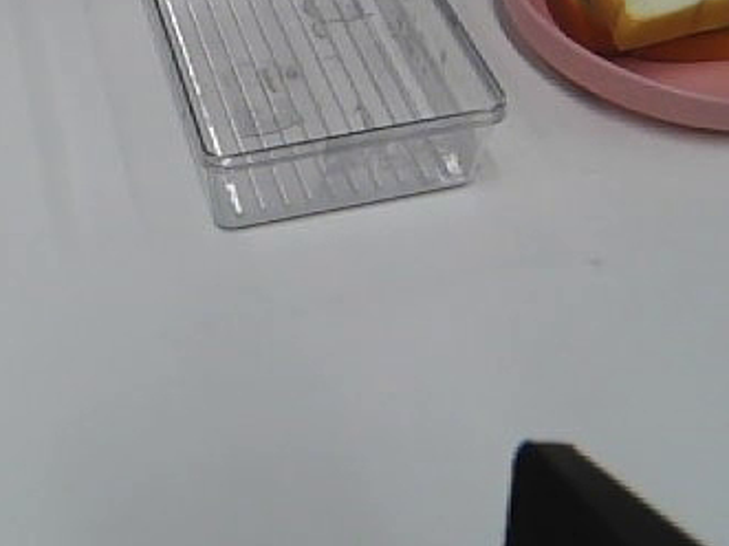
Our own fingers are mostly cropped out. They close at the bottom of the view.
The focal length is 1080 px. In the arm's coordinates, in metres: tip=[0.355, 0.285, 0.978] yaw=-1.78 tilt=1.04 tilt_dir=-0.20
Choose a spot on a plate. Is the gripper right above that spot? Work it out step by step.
Plate: pixel (633, 84)
Spot straight below the gripper: below the image
Offset right in the image ≈ 0.186 m
Offset up in the image ≈ 0.322 m
Image right, in the arm's axes = (cos(yaw), sin(yaw)) = (cos(-1.78), sin(-1.78)) = (-0.208, -0.978)
Image up, in the arm's axes = (-sin(yaw), cos(yaw)) = (0.978, -0.208)
Move = offset right × image right + offset up × image up = 0.186 × (-0.208, -0.978) + 0.322 × (0.978, -0.208) = (0.276, -0.249) m
Target = tip + move = (0.355, 0.285) + (0.276, -0.249) = (0.631, 0.036) m
Length of the move = √(0.276² + (-0.249)²) = 0.372 m
Lined up (within 0.02 m)? 0.372 ≥ 0.02, so no
